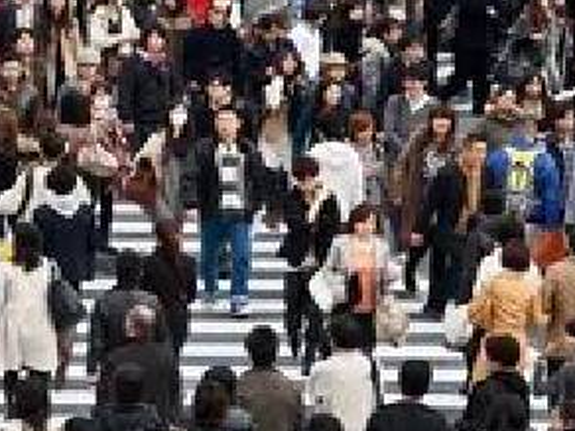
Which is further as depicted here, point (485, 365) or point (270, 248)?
point (270, 248)

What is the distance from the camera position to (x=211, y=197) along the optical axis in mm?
25484

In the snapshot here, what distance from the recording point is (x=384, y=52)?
94.5 feet

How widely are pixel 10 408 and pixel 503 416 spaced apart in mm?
2954

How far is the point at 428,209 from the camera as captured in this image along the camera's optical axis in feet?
83.2

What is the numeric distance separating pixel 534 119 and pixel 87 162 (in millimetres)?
2981

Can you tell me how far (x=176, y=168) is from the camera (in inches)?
1007

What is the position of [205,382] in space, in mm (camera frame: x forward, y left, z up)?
(18742, 390, -800)

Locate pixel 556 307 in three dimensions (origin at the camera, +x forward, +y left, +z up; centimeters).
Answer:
(2160, -147, -51)

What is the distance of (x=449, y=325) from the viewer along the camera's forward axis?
73.0 feet

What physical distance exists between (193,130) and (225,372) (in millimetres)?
6814

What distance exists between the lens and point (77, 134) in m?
25.9

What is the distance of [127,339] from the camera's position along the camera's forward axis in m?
20.4

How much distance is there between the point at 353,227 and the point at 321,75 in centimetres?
513

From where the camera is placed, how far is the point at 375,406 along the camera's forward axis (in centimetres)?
1944

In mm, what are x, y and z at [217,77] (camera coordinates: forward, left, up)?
(28645, 510, 1005)

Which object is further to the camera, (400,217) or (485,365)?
(400,217)

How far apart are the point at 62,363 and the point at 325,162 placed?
287 centimetres

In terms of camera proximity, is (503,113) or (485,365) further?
(503,113)

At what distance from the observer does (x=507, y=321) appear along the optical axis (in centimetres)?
2149

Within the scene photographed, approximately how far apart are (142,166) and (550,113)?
113 inches
